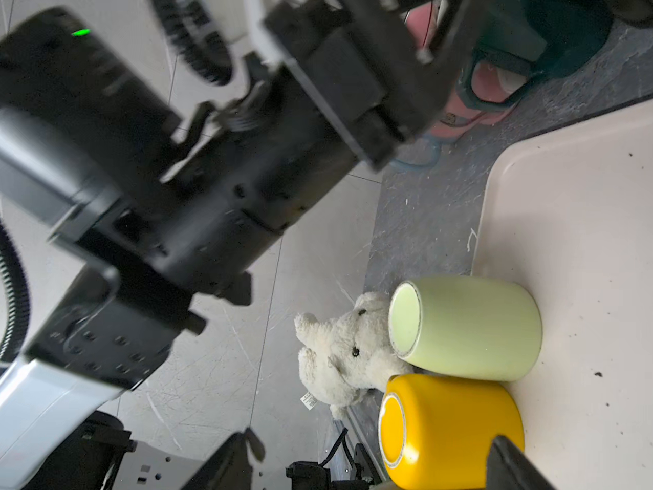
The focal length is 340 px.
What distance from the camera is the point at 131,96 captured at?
158mm

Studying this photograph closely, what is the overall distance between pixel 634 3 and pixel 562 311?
182 mm

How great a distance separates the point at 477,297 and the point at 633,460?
0.412ft

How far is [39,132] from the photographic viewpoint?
14.4 cm

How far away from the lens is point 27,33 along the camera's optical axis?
0.142 meters

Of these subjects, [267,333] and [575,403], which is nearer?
[575,403]

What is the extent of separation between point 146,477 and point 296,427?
0.468 metres

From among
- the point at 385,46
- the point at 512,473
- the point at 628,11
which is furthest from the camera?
the point at 628,11

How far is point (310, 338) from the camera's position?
1.914ft

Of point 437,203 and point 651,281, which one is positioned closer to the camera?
point 651,281

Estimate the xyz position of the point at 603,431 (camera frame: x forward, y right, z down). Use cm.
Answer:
(19.4, 17.5, 11.0)

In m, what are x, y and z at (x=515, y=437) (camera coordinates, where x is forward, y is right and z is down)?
(0.250, 0.149, 0.142)

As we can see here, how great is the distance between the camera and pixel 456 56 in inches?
5.29

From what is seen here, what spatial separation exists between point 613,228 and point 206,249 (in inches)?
9.90

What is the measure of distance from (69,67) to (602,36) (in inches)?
12.88

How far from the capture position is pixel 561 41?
0.770 ft

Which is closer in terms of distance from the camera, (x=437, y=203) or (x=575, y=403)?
(x=575, y=403)

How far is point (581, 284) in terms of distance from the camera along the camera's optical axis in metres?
0.225

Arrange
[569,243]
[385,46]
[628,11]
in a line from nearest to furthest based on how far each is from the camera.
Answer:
[385,46], [628,11], [569,243]

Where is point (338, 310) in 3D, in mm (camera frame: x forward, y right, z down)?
(789, 31, 141)

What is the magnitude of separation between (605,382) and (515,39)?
0.747ft

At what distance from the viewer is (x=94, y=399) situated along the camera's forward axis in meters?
0.223

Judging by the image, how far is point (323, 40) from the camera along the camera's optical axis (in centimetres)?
12.5
